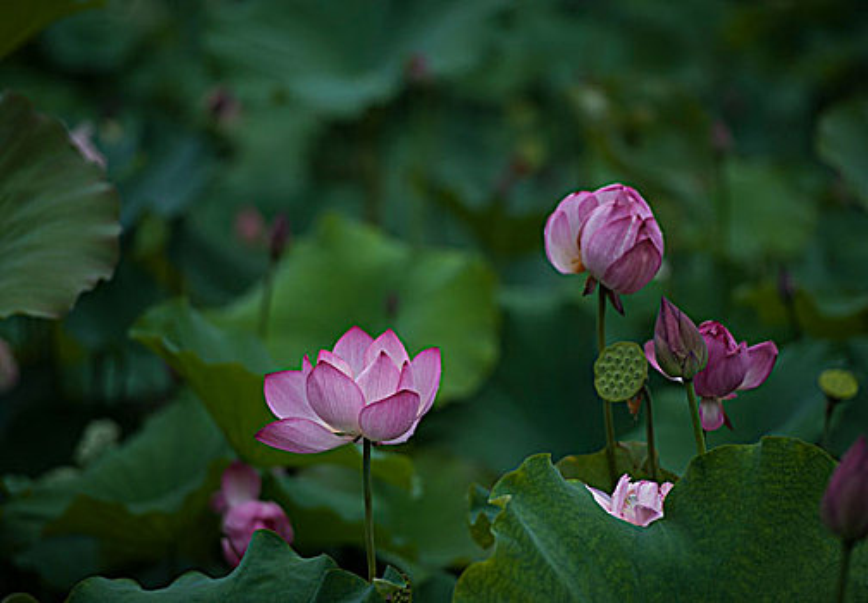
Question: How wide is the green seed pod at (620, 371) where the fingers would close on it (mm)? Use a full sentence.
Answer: From the image, the width of the green seed pod at (620, 371) is estimated at 58 millimetres.

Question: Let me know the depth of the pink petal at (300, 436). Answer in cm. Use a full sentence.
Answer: The distance from the camera to the pink petal at (300, 436) is 120.6 centimetres.

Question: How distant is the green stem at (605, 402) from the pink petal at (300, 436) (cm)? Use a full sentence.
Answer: Going straight from the pink petal at (300, 436) to the green stem at (605, 402) covers 30.9 centimetres.

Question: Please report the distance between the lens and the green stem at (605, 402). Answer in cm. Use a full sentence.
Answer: In camera coordinates, the green stem at (605, 402) has a depth of 131.7 centimetres.

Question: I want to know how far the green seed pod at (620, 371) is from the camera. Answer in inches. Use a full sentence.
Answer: Relative to the camera, the green seed pod at (620, 371) sits at a depth of 49.0 inches.

